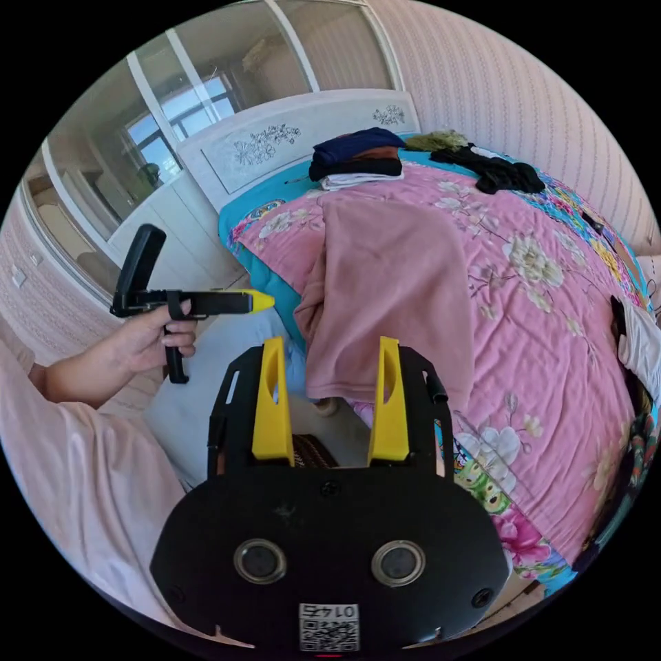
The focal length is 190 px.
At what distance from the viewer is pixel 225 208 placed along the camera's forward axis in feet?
2.42

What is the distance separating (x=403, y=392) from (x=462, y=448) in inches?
7.26

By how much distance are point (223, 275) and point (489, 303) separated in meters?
1.35

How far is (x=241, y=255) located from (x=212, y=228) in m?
0.62

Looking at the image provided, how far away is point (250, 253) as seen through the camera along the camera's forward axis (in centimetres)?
48.8

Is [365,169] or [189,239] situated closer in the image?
[365,169]

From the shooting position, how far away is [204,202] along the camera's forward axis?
2.436 ft

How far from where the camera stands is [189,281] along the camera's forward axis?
3.276 feet

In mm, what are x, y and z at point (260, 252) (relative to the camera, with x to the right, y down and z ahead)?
(-181, -219, 450)

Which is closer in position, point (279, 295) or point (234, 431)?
point (234, 431)

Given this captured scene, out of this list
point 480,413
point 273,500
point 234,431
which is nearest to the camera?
point 273,500

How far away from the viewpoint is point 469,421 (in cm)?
17.6

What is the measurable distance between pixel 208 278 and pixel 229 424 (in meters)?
1.32

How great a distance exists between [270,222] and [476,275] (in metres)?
0.54

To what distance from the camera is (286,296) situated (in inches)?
14.44

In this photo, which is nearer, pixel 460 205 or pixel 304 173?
pixel 460 205

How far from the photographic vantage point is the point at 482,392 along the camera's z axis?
181mm

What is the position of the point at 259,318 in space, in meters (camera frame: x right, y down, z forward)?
(-0.131, -0.035, 0.336)

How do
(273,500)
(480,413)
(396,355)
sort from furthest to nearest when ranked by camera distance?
1. (480,413)
2. (396,355)
3. (273,500)

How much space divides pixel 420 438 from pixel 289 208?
0.62m

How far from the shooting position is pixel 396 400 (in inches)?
2.96

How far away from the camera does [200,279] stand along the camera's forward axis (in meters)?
1.03

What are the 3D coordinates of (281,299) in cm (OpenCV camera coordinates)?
(-9.8, -7.5, 37.2)
